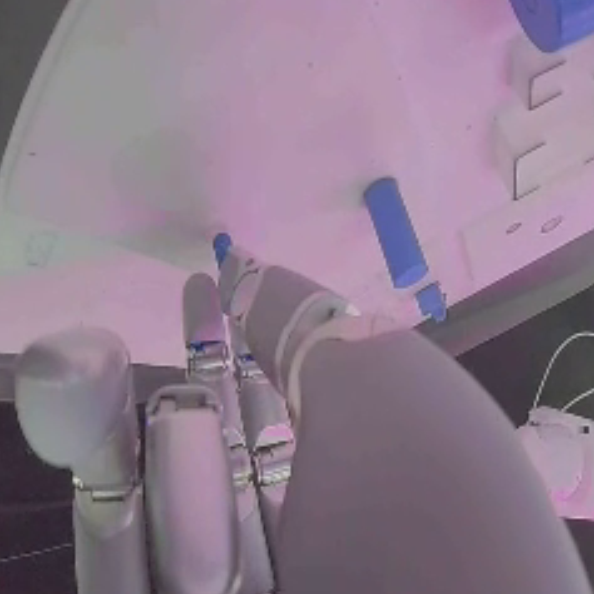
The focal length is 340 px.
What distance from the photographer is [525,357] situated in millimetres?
618

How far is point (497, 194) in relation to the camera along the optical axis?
0.642 feet

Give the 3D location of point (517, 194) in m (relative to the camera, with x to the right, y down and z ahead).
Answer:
(0.123, -0.053, 0.167)

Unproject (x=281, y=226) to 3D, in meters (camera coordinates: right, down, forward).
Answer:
(-0.008, -0.030, 0.180)

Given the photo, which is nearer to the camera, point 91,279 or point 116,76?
point 116,76

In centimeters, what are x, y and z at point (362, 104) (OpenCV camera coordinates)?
(2.4, -6.3, 12.9)

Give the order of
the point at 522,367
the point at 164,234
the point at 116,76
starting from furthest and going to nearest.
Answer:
the point at 522,367, the point at 164,234, the point at 116,76

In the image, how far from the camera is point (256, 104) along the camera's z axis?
4.67 inches

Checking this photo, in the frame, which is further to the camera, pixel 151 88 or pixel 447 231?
pixel 447 231

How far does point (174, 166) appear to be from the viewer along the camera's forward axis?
0.129 meters

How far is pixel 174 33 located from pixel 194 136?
0.036 meters

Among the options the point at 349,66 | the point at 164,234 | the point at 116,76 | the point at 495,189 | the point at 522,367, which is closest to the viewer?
the point at 116,76

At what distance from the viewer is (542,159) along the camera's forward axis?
0.147 meters

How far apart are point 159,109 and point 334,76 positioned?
0.200ft

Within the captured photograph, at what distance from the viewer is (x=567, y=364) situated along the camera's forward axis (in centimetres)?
57.9

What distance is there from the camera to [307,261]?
213 mm

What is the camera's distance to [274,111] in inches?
4.86

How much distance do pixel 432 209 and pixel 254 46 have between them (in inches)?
5.52

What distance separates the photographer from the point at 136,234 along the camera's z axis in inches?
5.97

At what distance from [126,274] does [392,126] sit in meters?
0.143

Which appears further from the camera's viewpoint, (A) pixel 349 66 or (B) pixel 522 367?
(B) pixel 522 367

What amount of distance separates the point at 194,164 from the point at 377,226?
0.259 feet

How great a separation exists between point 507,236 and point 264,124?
0.215 meters
